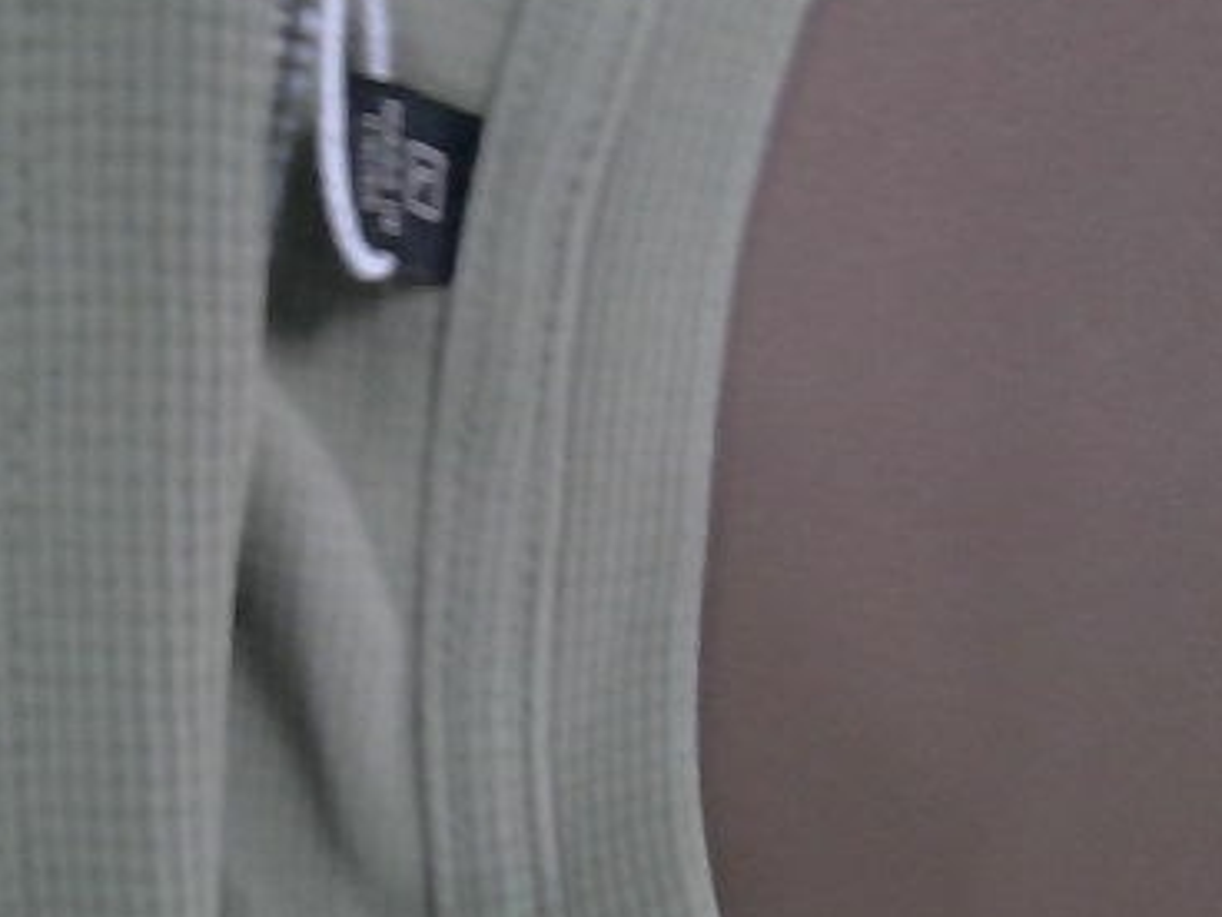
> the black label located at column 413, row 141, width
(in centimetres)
1.0 centimetres
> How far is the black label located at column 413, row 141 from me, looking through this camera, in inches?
5.4 inches
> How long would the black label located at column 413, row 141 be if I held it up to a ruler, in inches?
0.6 inches
